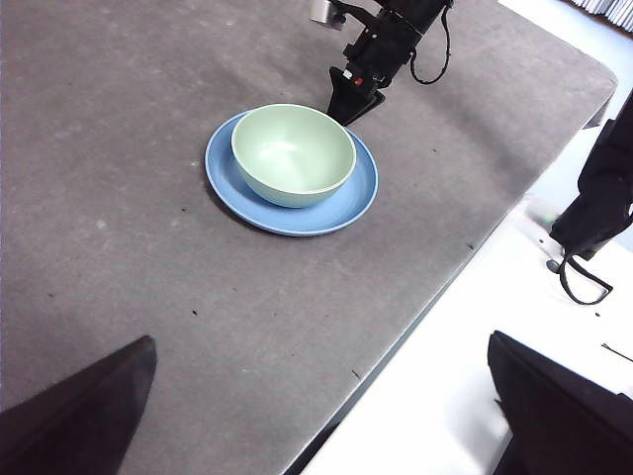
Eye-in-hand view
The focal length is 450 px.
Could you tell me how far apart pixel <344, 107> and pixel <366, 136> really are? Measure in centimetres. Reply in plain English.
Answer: Measured point to point, pixel <344, 107> and pixel <366, 136> are 5.3 cm apart.
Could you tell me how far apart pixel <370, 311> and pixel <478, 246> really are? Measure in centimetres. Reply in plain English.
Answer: Measured point to point, pixel <370, 311> and pixel <478, 246> are 17.1 cm apart.
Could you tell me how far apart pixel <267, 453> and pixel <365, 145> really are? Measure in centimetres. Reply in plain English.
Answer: Measured point to point, pixel <267, 453> and pixel <365, 145> are 39.8 cm apart.
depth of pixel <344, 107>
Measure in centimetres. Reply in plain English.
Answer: Along the camera's viewing axis, pixel <344, 107> is 58.6 cm out.
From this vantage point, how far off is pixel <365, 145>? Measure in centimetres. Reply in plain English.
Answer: The image puts pixel <365, 145> at a depth of 60.5 cm.
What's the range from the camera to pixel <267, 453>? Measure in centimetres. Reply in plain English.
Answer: The depth of pixel <267, 453> is 36.0 cm.
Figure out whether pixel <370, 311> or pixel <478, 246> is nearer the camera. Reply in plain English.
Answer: Pixel <478, 246> and pixel <370, 311> differ in depth, and the closer of them is pixel <370, 311>.
